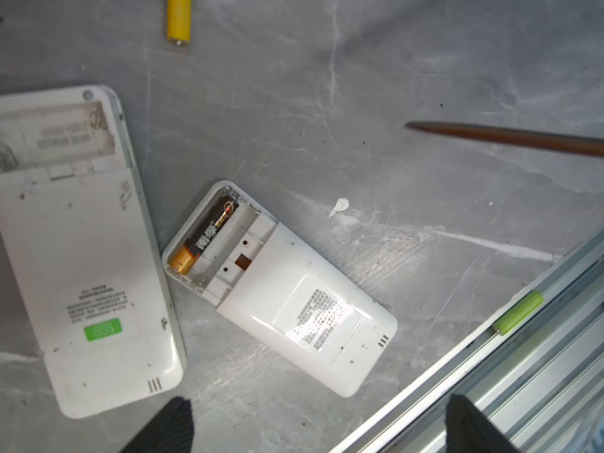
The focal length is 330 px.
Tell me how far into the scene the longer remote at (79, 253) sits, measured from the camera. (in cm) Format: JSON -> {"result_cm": 15.3}
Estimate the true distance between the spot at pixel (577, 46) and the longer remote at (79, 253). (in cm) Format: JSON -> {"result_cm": 31.8}
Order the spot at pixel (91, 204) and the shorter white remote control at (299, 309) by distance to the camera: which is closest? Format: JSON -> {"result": "spot at pixel (91, 204)"}
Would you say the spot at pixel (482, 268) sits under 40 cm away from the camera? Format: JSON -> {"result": true}
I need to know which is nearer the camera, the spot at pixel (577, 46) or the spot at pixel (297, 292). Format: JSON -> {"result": "spot at pixel (297, 292)"}
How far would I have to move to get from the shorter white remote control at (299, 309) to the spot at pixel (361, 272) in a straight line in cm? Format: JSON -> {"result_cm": 4.7}
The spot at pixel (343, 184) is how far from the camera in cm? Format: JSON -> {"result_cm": 19.0}
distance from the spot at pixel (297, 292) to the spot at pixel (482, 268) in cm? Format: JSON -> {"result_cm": 13.2}
